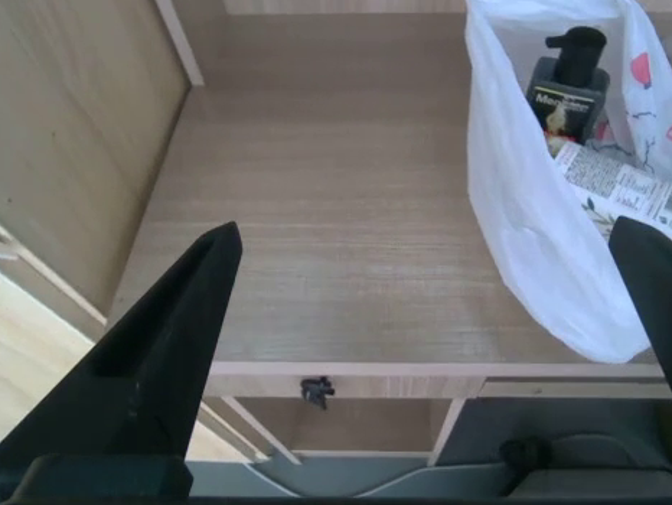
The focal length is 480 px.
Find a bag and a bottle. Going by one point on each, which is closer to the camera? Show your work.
Bag: pixel (547, 246), depth: about 30.7 cm
Bottle: pixel (567, 91), depth: about 39.5 cm
Depths: 30.7 < 39.5
Closer: bag
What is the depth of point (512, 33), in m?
0.46
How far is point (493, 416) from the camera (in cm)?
104.5
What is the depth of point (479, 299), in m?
0.40
